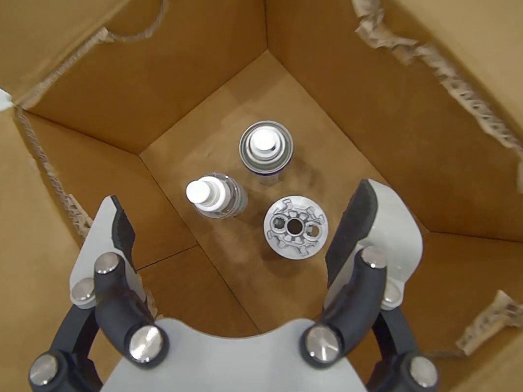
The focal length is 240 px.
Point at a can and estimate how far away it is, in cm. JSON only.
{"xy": [266, 146], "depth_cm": 18.6}
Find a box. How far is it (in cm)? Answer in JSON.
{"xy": [138, 43], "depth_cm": 18.5}
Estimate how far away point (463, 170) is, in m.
0.15
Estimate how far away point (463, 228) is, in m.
0.19
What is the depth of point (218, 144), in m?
0.29
